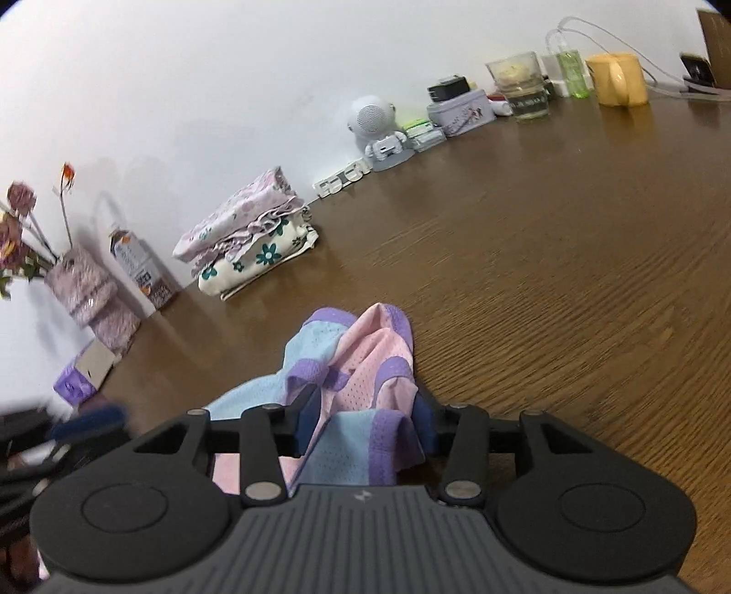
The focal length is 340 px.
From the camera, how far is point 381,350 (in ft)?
0.58

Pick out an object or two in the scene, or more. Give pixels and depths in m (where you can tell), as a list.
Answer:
- brown wooden table (570, 274): 0.182 m
- mesh garment (366, 347)
- carton (142, 270): 0.578 m
- yellow mug (616, 85): 0.303 m

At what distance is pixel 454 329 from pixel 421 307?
0.04 meters

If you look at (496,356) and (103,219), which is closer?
(496,356)

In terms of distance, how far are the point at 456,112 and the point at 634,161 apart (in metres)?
0.36

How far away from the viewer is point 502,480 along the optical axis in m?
0.11

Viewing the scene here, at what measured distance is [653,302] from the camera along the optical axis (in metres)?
0.13

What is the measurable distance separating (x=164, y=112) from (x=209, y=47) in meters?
0.15

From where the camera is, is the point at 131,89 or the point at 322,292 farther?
the point at 131,89

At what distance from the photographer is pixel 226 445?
88 millimetres

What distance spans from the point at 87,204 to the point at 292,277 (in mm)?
581

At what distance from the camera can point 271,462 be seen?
6.8 cm

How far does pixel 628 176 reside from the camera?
219mm

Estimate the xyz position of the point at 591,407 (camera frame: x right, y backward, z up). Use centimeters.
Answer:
(9.8, -12.0, -4.3)

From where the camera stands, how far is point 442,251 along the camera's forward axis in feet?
0.89

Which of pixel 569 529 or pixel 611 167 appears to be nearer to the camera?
pixel 569 529

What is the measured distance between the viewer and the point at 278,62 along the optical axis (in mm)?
491

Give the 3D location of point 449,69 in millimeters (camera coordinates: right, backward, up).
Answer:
(165, -535, 469)
